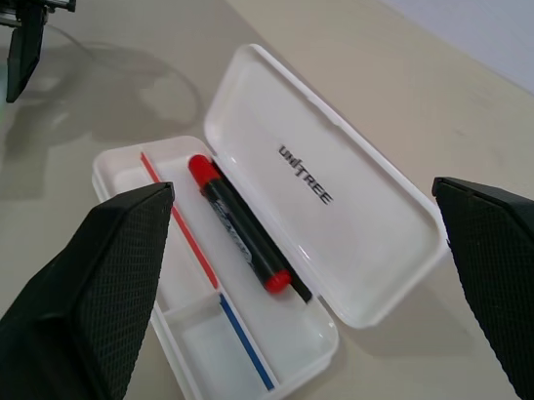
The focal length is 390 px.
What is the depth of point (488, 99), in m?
0.59
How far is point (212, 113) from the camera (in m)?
0.31
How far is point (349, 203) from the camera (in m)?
0.23
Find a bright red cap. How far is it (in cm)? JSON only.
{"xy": [277, 283], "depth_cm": 24.1}
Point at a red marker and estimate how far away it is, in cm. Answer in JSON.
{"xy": [261, 257], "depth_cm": 24.9}
